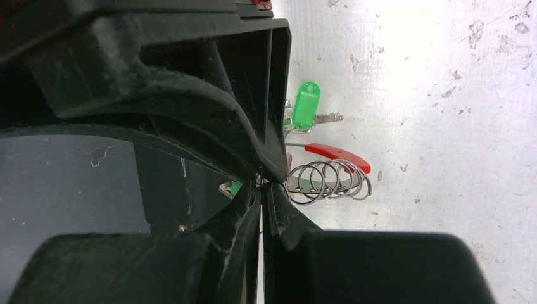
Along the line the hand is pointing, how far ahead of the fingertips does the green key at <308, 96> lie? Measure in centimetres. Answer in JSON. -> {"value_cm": 13.0}
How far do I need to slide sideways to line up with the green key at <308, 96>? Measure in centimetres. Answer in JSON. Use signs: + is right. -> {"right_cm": 4.4}
